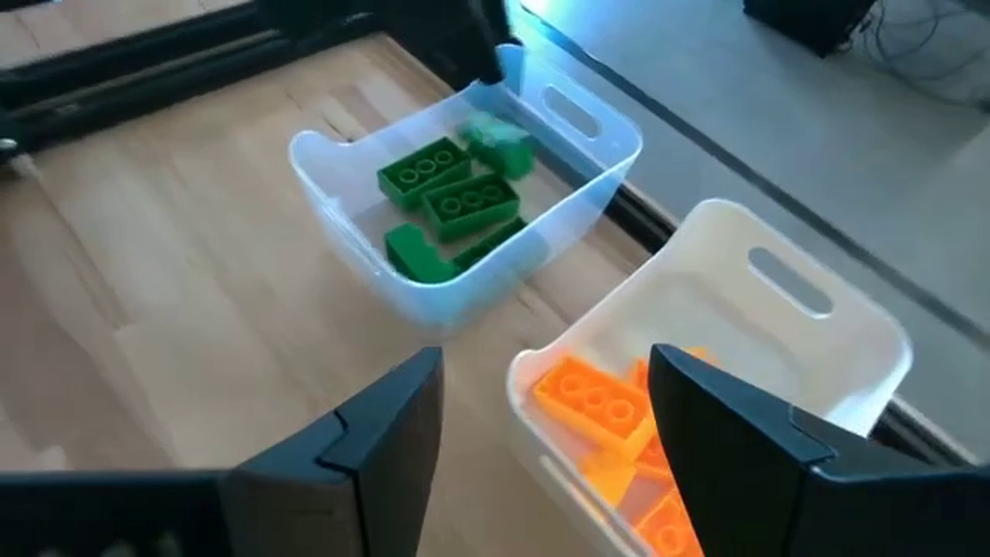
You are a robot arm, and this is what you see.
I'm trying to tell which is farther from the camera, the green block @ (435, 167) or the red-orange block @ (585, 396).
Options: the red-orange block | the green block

the green block

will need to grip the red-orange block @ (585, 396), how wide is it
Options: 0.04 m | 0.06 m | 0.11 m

0.04 m

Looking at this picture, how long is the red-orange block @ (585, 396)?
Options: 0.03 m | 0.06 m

0.06 m

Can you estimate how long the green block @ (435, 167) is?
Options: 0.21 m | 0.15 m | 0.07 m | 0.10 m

0.07 m

